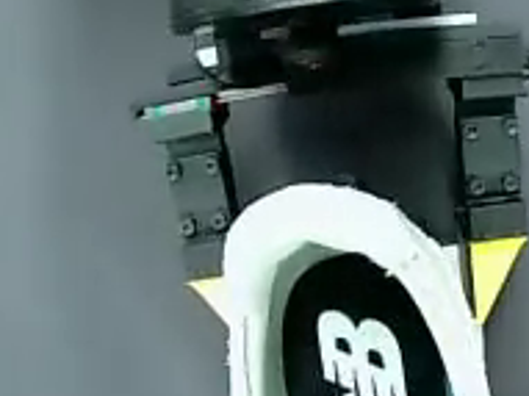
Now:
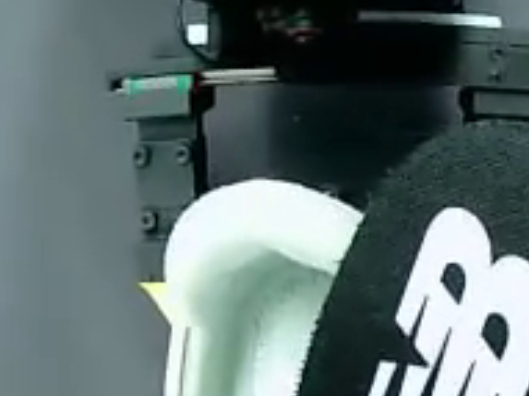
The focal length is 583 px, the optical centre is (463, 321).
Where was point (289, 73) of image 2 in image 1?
[298, 86]
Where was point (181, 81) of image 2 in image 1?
[201, 103]
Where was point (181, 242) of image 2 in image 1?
[241, 254]
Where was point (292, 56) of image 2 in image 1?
[302, 76]
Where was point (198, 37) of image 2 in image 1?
[208, 60]
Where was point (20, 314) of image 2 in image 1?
[68, 334]
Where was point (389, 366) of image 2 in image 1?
moved
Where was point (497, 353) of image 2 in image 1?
moved
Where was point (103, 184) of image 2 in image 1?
[129, 203]
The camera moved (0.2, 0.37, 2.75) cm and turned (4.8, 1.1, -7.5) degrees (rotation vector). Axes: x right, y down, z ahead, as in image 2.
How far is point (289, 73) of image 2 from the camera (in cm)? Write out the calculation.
In image 1: (298, 86)
Lens distortion: too large to triangulate
Depth by eye ≈ 14.8 cm
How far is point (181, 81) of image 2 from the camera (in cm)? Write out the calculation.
In image 1: (201, 103)
Lens distortion: too large to triangulate
Depth by eye ≈ 14.3 cm
